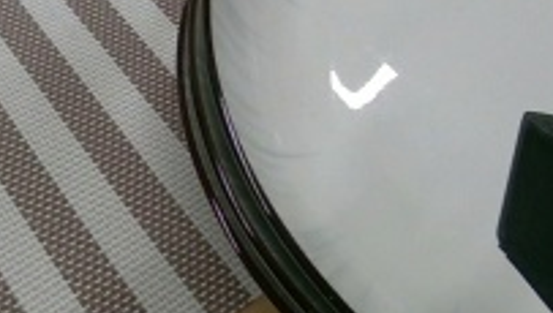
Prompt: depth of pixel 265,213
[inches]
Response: 4.1 inches

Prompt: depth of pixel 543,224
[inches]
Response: 3.3 inches

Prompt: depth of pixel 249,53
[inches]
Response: 5.7 inches

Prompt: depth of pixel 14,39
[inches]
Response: 6.4 inches

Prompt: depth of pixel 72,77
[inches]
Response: 6.4 inches

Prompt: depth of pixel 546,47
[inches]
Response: 7.4 inches

